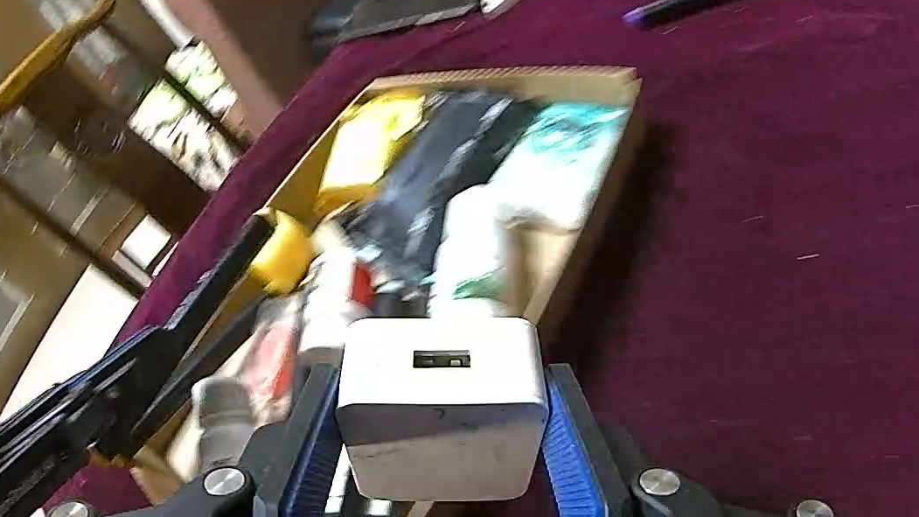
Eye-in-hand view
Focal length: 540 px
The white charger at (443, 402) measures 1.7 inches across.
